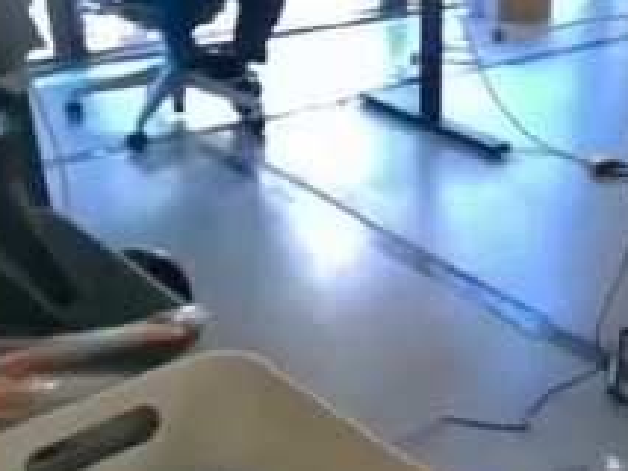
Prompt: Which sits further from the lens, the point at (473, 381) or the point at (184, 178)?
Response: the point at (184, 178)

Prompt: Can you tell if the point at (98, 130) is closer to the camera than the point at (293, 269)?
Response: no

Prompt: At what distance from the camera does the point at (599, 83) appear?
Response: about 3.83 metres

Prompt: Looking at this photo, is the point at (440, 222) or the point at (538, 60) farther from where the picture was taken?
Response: the point at (538, 60)

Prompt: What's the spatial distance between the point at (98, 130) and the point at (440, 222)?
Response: about 1.33 metres

